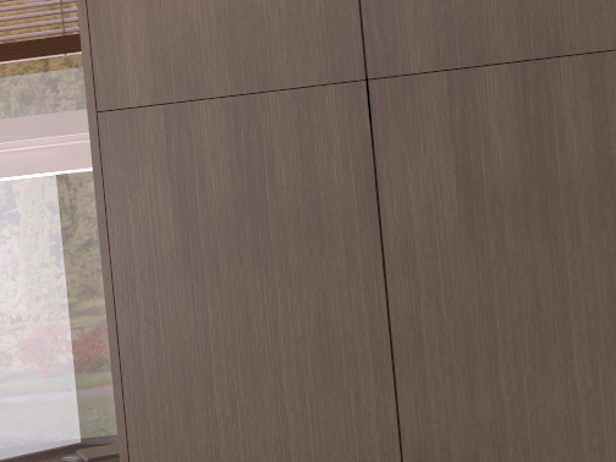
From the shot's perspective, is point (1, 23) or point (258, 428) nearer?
point (258, 428)

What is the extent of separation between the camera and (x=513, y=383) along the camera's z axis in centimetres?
262

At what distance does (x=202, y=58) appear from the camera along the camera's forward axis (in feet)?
8.94

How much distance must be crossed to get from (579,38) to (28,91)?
5.61 feet

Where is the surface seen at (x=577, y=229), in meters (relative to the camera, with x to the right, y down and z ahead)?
(0.64, 0.00, 2.64)

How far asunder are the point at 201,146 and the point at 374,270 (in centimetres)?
53

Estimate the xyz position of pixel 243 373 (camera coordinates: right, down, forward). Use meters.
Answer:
(-0.16, 0.35, 2.67)

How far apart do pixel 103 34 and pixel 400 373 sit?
1124 millimetres

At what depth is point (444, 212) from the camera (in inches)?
105

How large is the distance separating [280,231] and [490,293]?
1.74 ft

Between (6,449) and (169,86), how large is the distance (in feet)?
4.66

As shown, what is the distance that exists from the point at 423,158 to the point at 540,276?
15.8 inches

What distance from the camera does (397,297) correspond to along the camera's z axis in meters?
2.66

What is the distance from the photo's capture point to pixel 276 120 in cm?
270

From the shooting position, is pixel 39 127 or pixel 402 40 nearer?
pixel 402 40

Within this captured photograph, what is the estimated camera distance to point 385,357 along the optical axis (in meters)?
2.65

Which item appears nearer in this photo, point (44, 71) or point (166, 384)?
point (166, 384)

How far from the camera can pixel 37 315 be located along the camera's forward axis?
3.44m

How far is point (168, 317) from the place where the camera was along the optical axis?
2.69 m

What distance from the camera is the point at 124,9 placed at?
9.02 feet

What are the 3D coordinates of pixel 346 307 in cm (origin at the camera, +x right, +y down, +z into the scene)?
(9, 19, 266)
